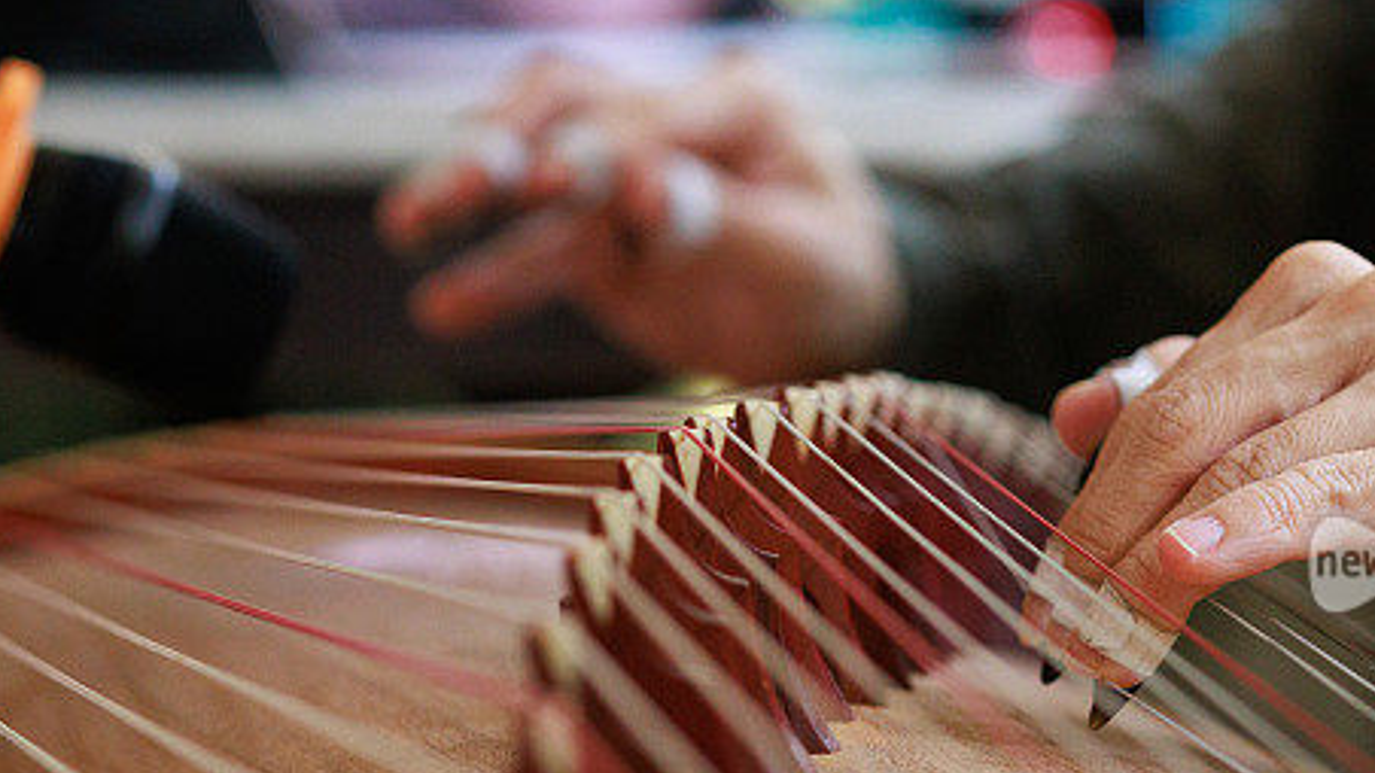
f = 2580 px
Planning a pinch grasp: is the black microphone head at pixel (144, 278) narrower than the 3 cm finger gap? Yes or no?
no
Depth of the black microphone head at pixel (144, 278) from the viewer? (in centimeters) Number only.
55.0
